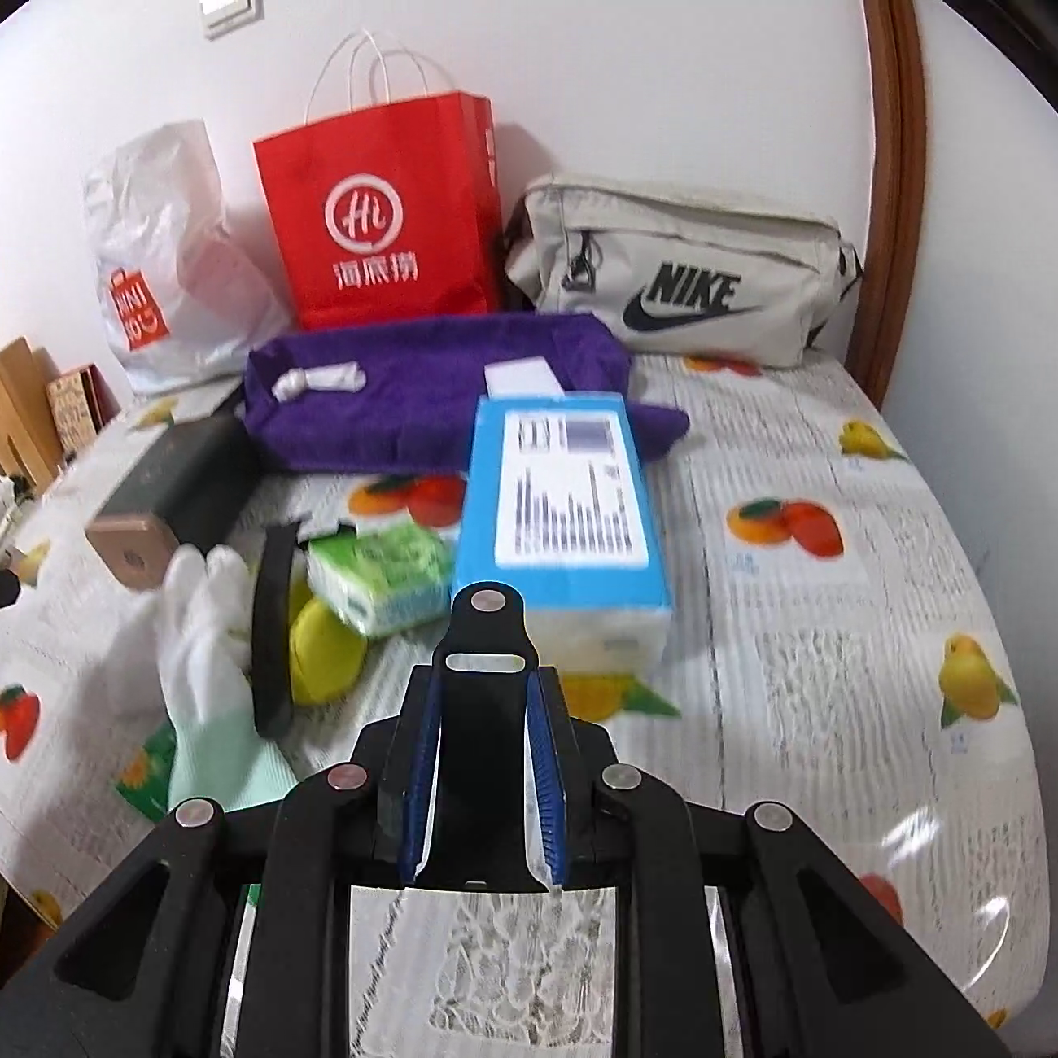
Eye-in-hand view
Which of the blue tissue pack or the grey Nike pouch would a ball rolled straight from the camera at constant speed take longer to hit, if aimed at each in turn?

The grey Nike pouch

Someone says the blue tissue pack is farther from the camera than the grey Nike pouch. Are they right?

No

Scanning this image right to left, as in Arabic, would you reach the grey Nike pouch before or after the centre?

Before

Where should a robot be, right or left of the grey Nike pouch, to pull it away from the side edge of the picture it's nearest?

Left

